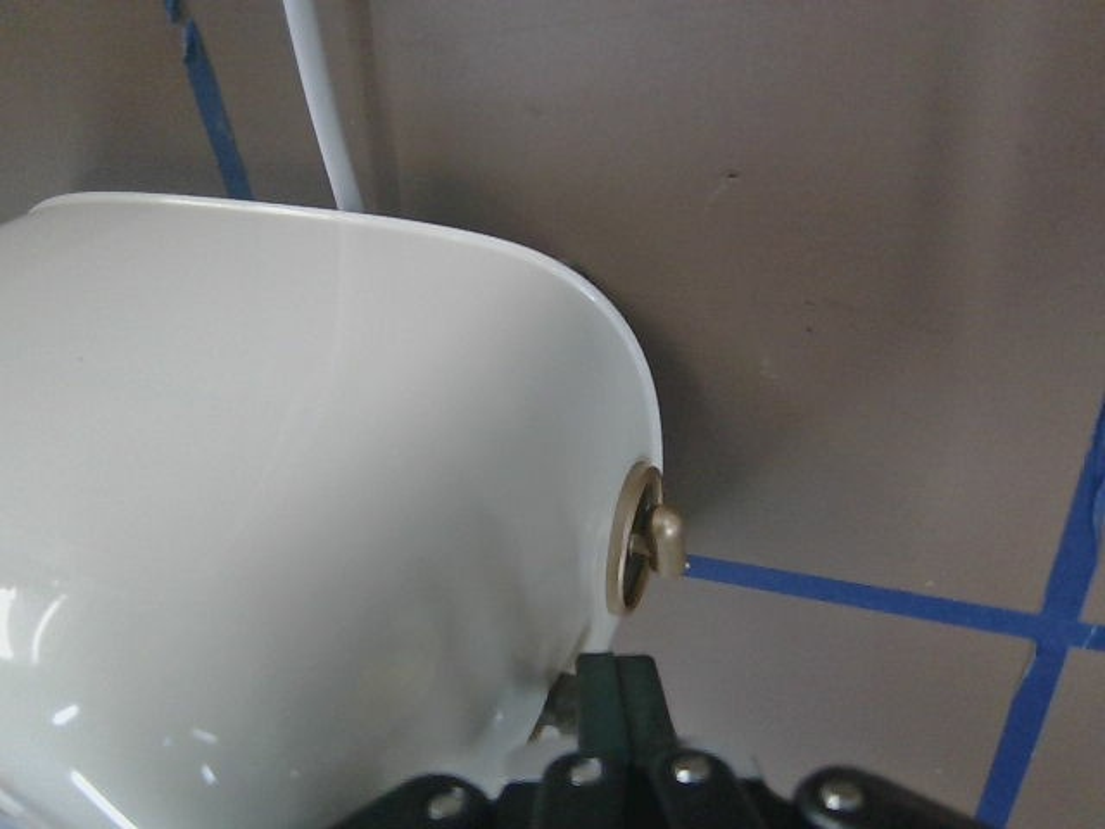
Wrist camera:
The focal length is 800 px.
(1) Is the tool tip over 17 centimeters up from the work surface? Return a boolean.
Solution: false
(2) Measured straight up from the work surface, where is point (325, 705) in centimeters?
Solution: 13.3 centimeters
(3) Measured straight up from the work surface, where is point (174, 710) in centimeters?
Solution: 14.6 centimeters
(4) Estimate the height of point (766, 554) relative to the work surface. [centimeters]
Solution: 0.0 centimeters
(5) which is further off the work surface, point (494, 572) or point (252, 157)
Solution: point (494, 572)
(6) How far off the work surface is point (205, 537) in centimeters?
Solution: 12.4 centimeters
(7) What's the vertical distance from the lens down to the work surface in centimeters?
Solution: 18.9 centimeters
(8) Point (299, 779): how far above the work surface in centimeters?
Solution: 14.2 centimeters
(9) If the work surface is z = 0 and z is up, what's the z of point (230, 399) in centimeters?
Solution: 9.6 centimeters
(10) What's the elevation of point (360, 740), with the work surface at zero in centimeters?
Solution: 13.2 centimeters
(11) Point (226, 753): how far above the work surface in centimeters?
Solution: 14.6 centimeters
